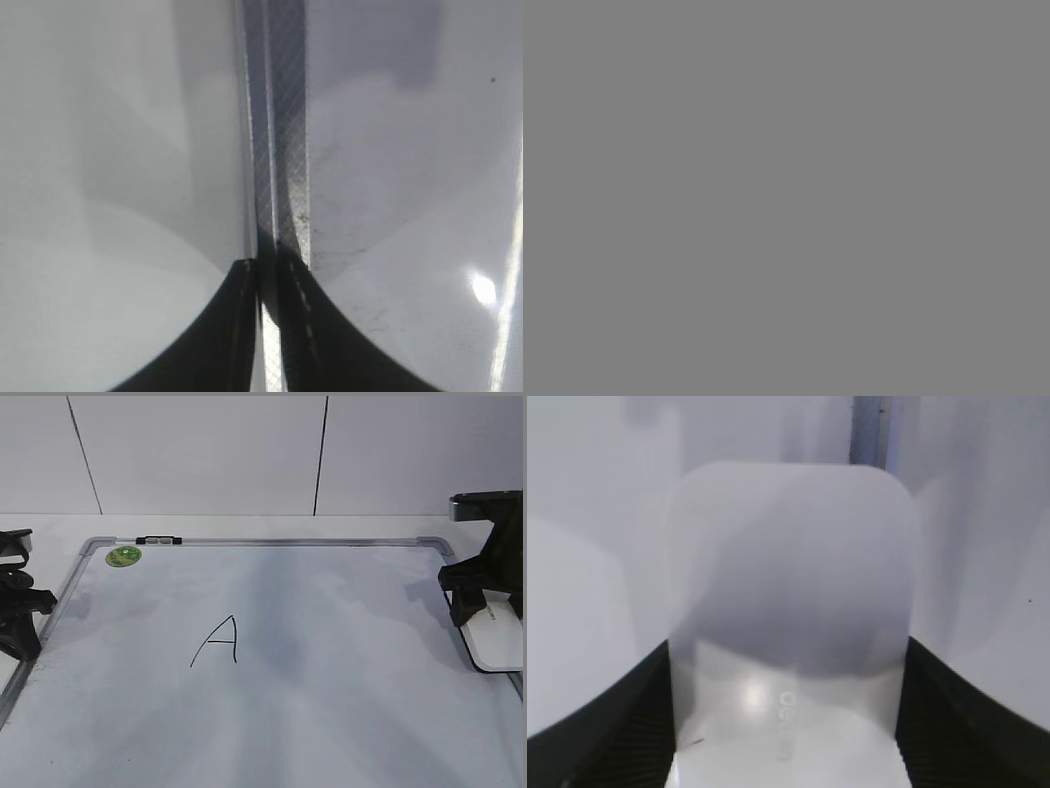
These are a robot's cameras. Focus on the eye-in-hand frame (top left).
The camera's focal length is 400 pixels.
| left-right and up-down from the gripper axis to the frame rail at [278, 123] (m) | 0.002 right; 0.050 up |
